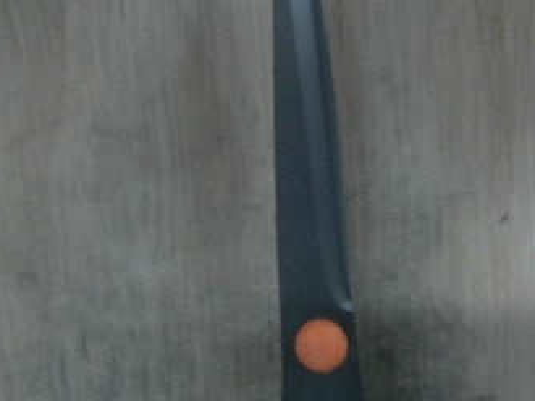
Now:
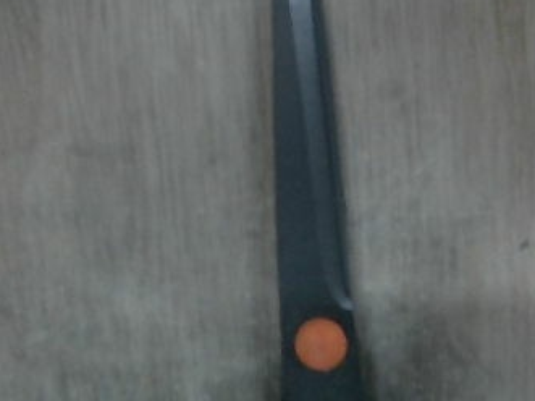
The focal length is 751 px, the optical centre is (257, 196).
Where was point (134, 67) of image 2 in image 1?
[149, 55]
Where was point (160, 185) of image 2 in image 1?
[172, 162]
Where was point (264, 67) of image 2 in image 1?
[266, 55]
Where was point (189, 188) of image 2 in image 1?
[198, 165]
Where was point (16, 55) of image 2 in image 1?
[43, 44]
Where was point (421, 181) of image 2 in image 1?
[408, 160]
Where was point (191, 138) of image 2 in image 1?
[200, 119]
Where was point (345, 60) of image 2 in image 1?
[339, 49]
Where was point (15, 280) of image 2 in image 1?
[40, 248]
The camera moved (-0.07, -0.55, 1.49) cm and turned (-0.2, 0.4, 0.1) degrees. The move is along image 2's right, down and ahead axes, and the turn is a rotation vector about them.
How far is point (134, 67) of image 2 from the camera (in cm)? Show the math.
In image 1: (149, 55)
Lens distortion: small
Without the rotation = (149, 55) rotated by (0.2, -0.4, -0.1) degrees = (143, 52)
Disparity in y = 52 − 67 = -15 px
Pixels from centre = 52 − 196 = -144 px
Depth = (focal length × move down − pixels from centre × move ahead) / disparity = (751 × (-0.55) − (-144) × 1.49) / (-15) = (-413.05 − (-214.56)) / (-15) = -198.49 / (-15) = 13.2 cm
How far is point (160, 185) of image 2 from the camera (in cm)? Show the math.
In image 1: (172, 162)
Lens distortion: small
Without the rotation = (172, 162) rotated by (0.2, -0.4, -0.1) degrees = (167, 159)
Disparity in y = 159 − 185 = -26 px
Pixels from centre = 159 − 196 = -37 px
Depth = (focal length × move down − pixels from centre × move ahead) / disparity = (751 × (-0.55) − (-37) × 1.49) / (-26) = (-413.05 − (-55.13)) / (-26) = -357.92 / (-26) = 13.8 cm
